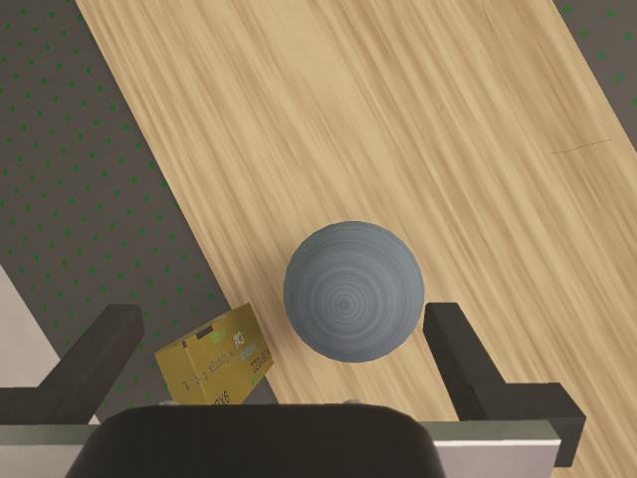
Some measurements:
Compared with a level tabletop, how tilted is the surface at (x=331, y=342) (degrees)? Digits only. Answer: 35
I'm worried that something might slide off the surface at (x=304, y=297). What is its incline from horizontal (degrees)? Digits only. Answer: 34
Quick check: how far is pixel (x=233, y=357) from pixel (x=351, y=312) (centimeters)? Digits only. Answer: 6.9
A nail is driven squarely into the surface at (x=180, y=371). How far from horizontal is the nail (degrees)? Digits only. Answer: 90
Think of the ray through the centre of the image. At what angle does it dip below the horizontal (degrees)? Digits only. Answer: 79
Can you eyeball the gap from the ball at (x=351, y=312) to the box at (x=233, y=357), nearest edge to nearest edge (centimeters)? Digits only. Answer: 3.1
